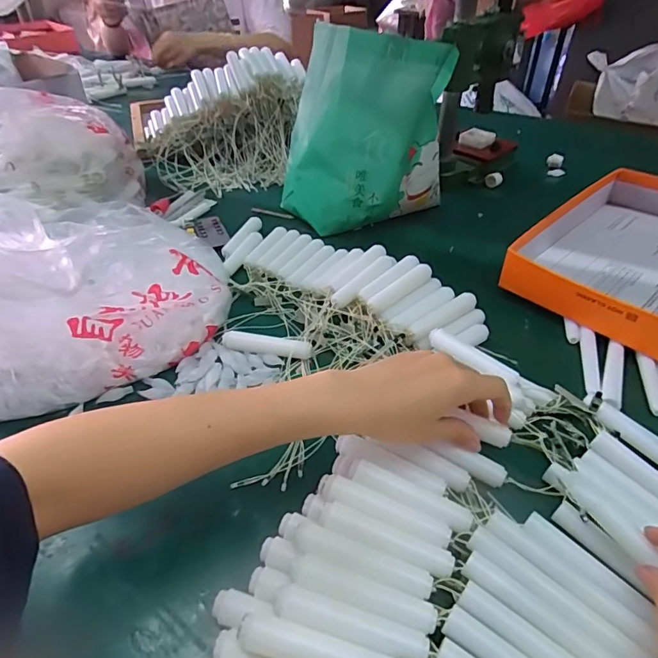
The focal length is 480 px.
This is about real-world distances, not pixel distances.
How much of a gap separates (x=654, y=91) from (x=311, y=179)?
1842 mm

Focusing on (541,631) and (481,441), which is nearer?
(541,631)

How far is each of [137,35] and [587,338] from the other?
1.640 metres

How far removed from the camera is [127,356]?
0.455 m

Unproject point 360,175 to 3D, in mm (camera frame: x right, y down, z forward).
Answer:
(41, -199, 622)

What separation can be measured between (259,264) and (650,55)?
191.1 cm

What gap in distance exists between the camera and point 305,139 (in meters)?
0.658

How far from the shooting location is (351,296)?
0.507m

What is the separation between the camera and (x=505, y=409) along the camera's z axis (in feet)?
1.200

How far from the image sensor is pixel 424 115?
564mm

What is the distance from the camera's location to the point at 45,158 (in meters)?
0.630

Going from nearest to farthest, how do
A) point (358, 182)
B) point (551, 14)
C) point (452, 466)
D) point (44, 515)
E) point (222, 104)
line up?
1. point (44, 515)
2. point (452, 466)
3. point (358, 182)
4. point (222, 104)
5. point (551, 14)

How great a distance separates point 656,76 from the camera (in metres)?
1.752

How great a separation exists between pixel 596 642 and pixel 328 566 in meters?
0.158

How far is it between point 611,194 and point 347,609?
0.652 metres

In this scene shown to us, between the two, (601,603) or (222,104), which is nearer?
(601,603)

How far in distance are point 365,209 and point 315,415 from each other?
40.2 centimetres

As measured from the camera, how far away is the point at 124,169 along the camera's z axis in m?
0.727

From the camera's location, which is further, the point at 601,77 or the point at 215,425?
the point at 601,77

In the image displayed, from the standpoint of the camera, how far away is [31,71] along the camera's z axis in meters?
1.067

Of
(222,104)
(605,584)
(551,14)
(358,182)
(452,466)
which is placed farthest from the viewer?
(551,14)

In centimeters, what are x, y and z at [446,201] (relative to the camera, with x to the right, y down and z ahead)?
(18.3, -19.9, 75.0)

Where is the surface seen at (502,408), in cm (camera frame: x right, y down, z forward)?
(13.2, 6.0, 36.6)
